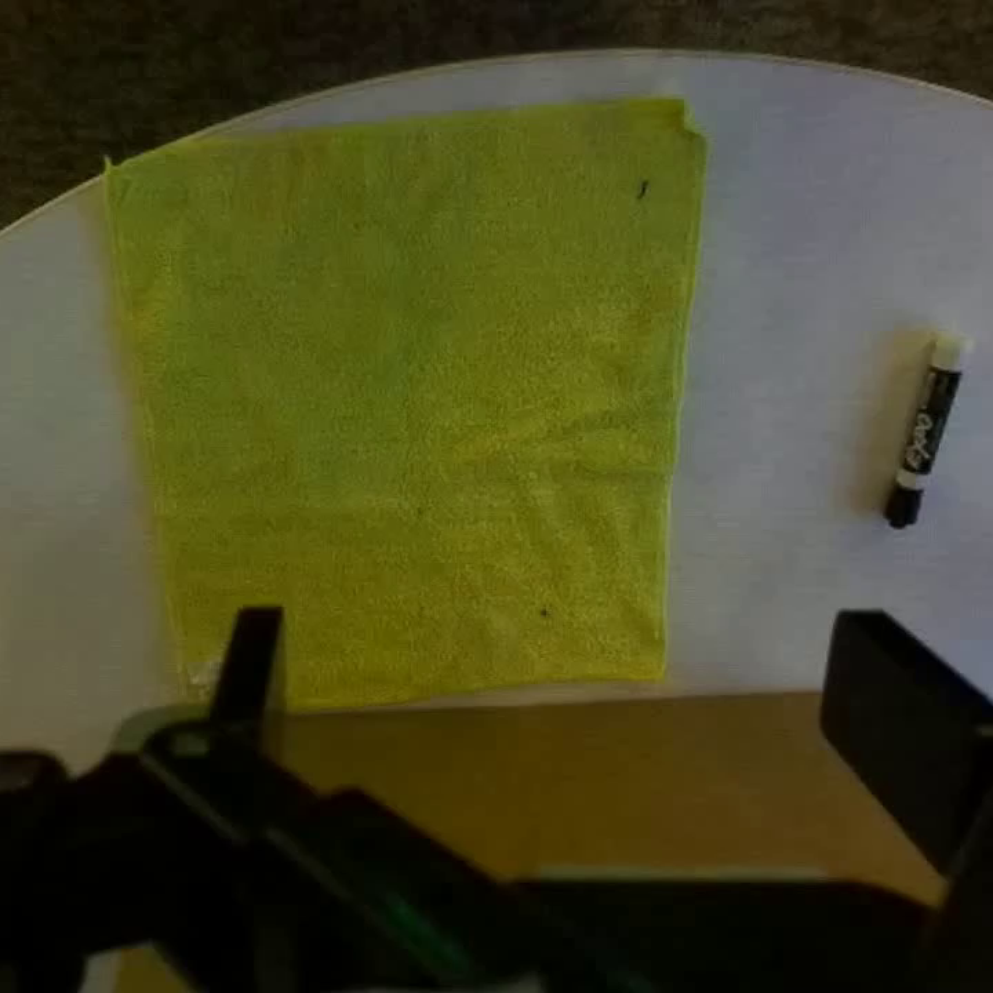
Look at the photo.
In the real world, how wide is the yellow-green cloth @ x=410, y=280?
approx. 0.318 m
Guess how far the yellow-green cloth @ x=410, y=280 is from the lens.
approx. 0.561 m
